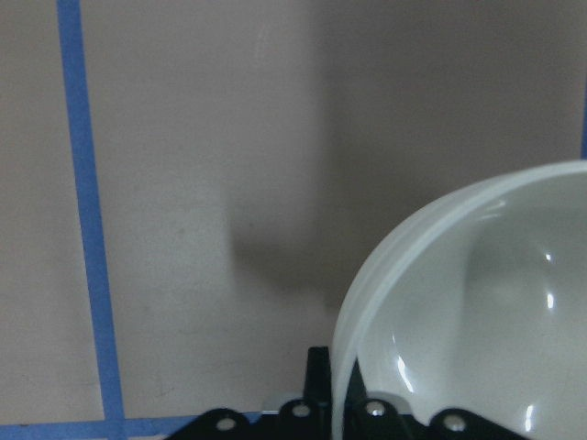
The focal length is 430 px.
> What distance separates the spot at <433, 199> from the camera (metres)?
about 0.216 m
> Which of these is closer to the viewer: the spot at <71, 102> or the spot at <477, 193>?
the spot at <477, 193>
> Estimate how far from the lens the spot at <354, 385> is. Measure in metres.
about 0.128 m
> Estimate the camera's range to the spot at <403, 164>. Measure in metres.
about 0.213 m
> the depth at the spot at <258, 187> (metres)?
about 0.212 m
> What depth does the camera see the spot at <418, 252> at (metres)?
about 0.161 m
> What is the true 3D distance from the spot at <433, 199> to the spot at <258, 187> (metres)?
about 0.088 m
